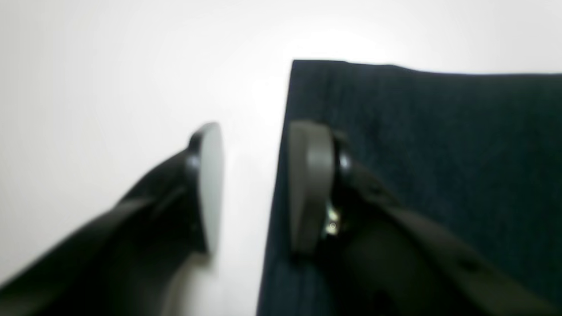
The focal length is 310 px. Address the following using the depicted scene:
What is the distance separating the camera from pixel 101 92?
0.139 m

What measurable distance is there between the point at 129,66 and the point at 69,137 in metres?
0.042

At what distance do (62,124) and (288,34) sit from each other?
11.1cm

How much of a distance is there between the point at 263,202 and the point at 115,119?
7.7 cm

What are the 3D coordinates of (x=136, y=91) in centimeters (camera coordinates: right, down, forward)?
(-6.5, -3.0, 13.8)

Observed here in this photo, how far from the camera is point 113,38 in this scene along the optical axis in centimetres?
14.5

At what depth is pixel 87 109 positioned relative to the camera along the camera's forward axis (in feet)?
0.453

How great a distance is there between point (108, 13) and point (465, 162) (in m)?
0.171

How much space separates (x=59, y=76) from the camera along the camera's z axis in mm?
143

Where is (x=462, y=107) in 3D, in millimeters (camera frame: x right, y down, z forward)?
(72, -20, 128)

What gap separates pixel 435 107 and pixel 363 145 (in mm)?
35

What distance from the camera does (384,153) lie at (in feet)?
0.390

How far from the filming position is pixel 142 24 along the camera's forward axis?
145mm

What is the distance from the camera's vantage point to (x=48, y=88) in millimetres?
143

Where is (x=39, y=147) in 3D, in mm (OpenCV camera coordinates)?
(-112, -5, 137)

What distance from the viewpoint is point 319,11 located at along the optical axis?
14.0 cm

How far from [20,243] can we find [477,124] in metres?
0.198

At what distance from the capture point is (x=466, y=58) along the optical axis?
0.428 ft
